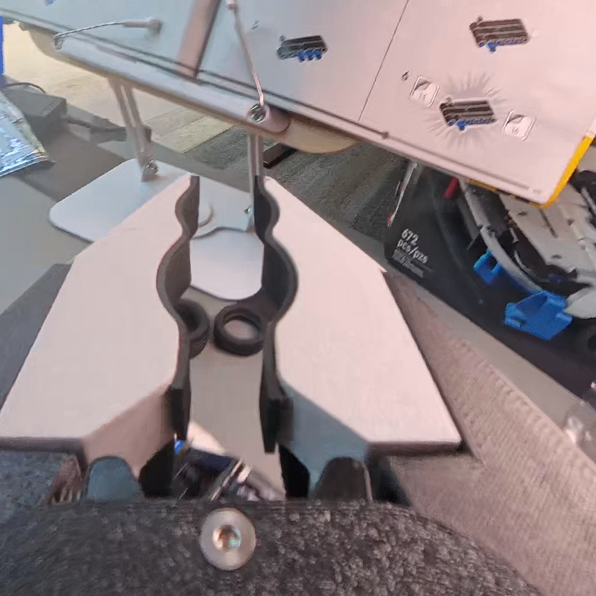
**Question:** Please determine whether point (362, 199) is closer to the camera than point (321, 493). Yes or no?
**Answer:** no

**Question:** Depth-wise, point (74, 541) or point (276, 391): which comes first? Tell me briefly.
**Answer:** Looking at point (74, 541) and point (276, 391), the camera sits closer to point (74, 541).

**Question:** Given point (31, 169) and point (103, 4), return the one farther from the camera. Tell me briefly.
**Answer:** Comparing point (103, 4) and point (31, 169), the more distant object is point (31, 169).

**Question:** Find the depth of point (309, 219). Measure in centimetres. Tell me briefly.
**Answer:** Looking through the camera, point (309, 219) is about 11.1cm away.

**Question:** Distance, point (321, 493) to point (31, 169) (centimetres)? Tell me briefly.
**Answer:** Measured in 3D, the distance from point (321, 493) to point (31, 169) is 52.8cm.

